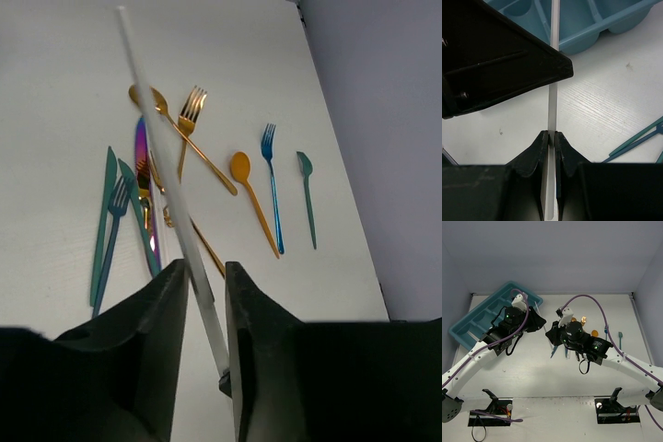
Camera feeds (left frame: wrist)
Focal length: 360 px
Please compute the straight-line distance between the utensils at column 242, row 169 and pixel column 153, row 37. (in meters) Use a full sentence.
The straight-line distance between the utensils at column 242, row 169 and pixel column 153, row 37 is 0.224 m.
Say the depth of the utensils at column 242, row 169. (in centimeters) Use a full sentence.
The camera sees the utensils at column 242, row 169 at a depth of 54.7 cm.
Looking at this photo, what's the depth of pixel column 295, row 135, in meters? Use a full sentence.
The z-distance from the camera to pixel column 295, row 135 is 0.652 m.
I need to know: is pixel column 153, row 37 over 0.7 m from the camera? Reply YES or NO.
NO.
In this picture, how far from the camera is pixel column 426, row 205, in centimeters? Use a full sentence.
The depth of pixel column 426, row 205 is 67.0 cm.
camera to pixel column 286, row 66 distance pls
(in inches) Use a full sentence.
Relative to the camera, pixel column 286, row 66 sits at a depth of 26.7 in.
